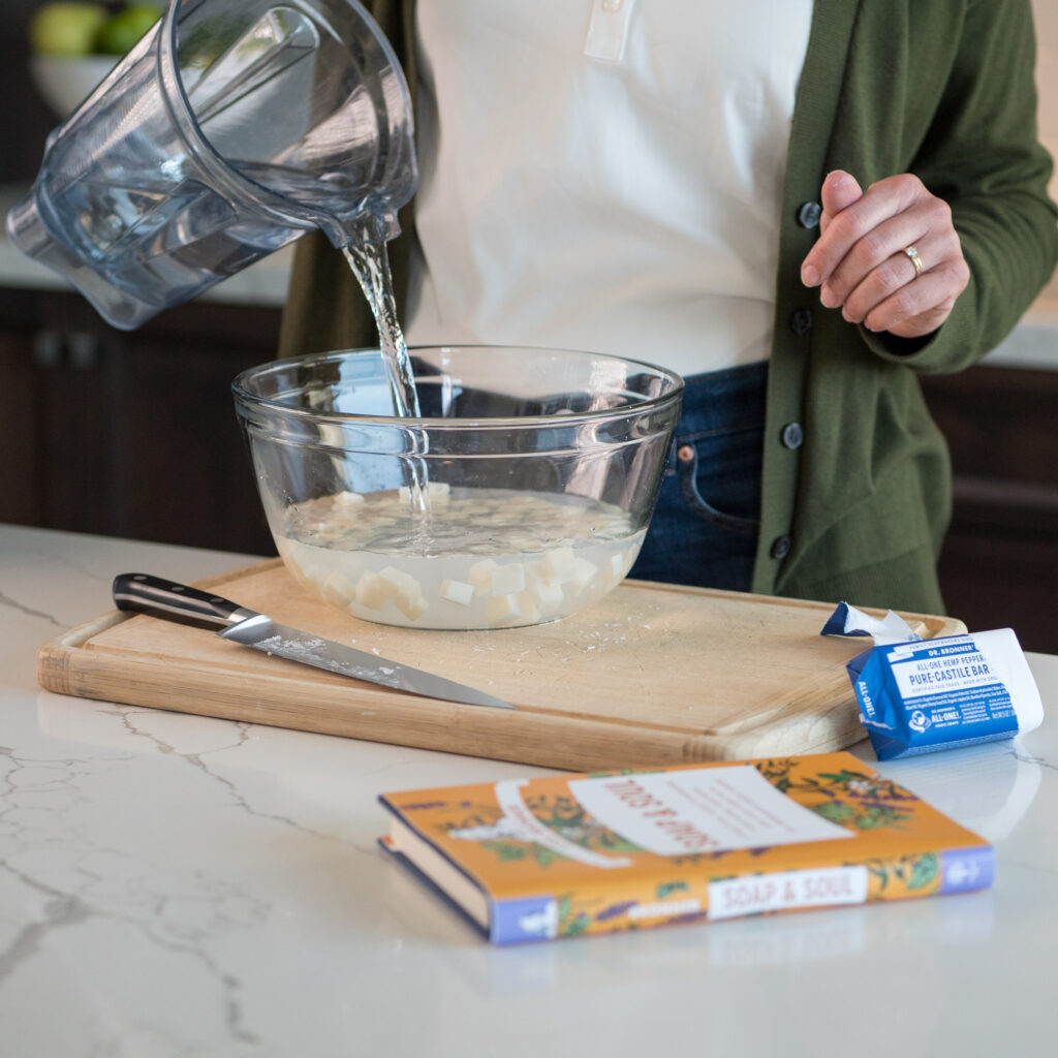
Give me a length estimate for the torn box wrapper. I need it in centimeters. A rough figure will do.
Approximately 12 centimeters.
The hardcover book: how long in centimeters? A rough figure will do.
Approximately 25 centimeters.
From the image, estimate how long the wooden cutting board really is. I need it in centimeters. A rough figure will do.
Approximately 48 centimeters.
